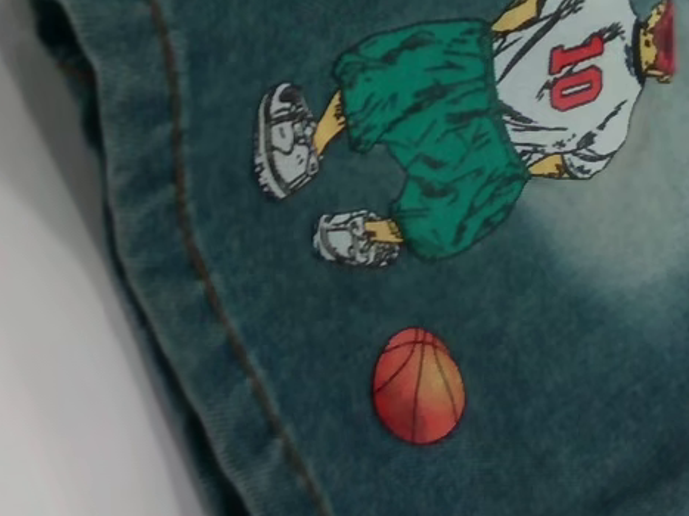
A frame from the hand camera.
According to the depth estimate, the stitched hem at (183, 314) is 0.186 m from the camera.
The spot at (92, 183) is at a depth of 0.183 m.
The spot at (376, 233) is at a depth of 0.220 m.
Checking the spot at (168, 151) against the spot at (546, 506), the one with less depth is the spot at (168, 151).
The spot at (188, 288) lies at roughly 0.187 m from the camera.
